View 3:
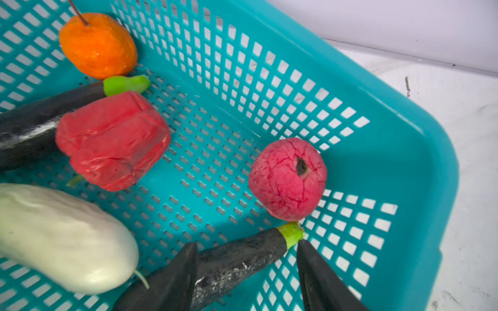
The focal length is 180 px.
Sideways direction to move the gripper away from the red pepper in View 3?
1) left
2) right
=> 2) right
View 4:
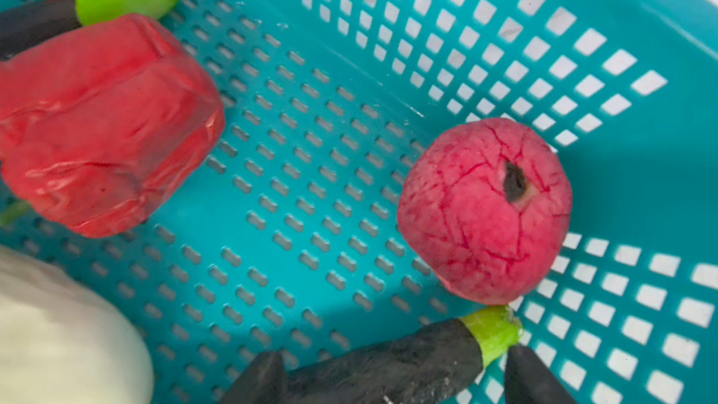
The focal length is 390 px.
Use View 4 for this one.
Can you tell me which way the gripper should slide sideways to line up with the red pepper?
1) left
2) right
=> 1) left
